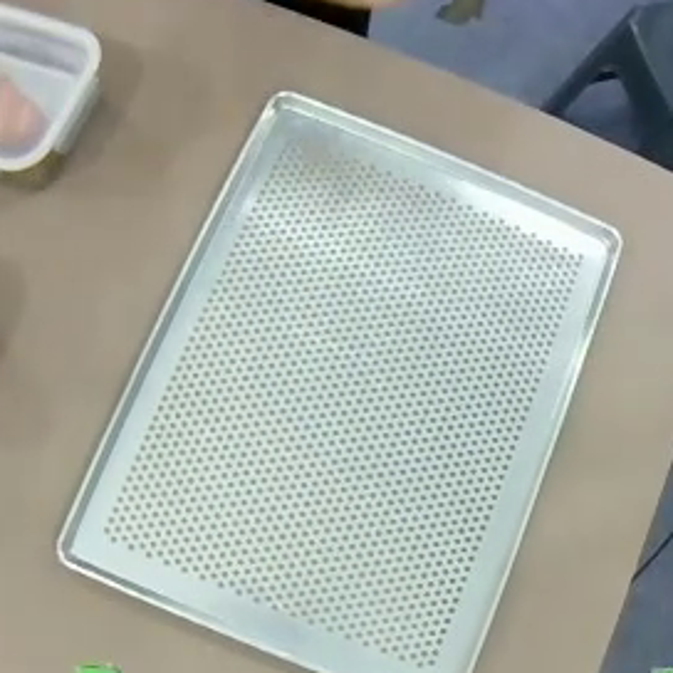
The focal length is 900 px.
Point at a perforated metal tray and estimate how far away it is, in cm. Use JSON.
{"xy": [312, 481], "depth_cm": 64.4}
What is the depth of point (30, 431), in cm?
62.8
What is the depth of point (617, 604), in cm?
65.6
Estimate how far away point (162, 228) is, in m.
0.666
